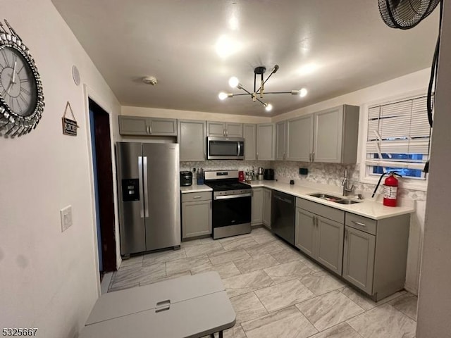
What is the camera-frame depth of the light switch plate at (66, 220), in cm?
117.3
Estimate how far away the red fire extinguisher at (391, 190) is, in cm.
216.9
